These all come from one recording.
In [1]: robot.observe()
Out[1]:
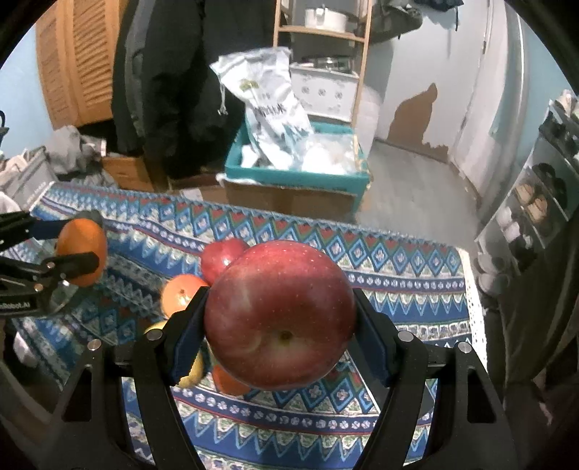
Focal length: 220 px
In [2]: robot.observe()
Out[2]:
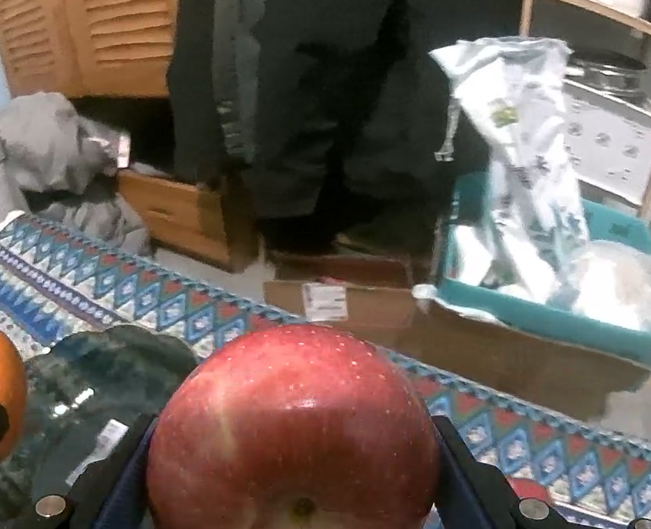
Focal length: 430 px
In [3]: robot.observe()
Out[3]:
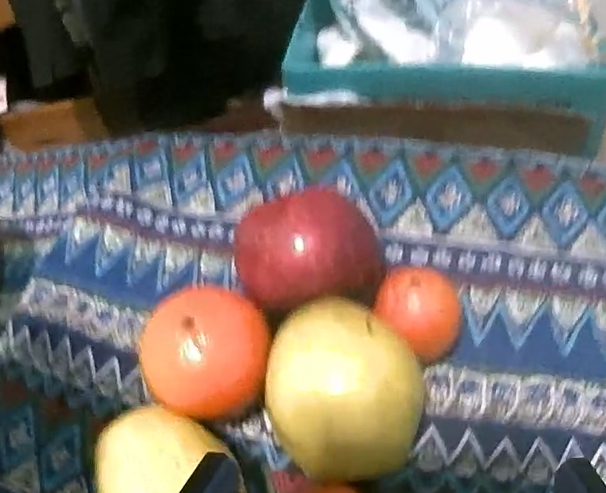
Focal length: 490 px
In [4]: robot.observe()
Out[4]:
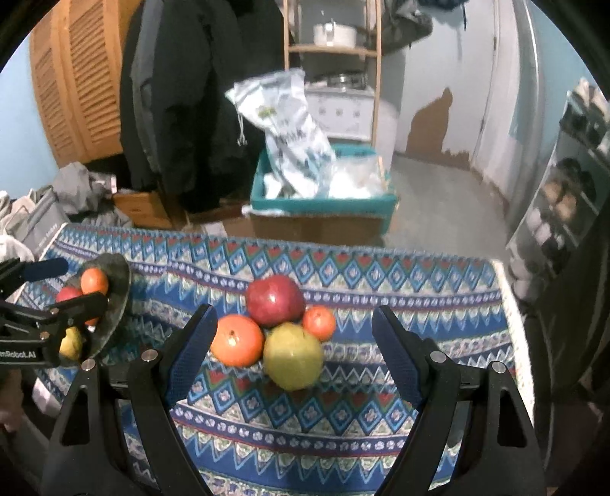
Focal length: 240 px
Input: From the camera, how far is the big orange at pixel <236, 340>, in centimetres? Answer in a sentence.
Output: It's roughly 24.3 centimeters from the lens.
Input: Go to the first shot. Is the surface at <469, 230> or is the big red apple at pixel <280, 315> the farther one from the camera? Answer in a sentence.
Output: The surface at <469, 230>, it's more distant.
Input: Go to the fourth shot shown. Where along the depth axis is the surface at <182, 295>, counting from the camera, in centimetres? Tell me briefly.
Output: Maybe 31.9 centimeters.
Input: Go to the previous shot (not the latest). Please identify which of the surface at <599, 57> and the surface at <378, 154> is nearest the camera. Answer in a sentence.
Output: That would be the surface at <378, 154>.
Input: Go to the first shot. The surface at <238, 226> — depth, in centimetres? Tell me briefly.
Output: Around 34.7 centimeters.
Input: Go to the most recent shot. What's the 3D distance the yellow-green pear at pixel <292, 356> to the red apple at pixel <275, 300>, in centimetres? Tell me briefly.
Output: approx 6.8 centimeters
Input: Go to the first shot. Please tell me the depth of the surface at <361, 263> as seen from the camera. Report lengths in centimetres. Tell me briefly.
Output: Around 31.8 centimeters.
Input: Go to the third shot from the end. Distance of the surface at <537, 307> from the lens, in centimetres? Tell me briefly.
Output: Looks like 45.6 centimeters.
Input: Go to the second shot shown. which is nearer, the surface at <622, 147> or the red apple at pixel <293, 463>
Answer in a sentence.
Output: I'd say the red apple at pixel <293, 463>.
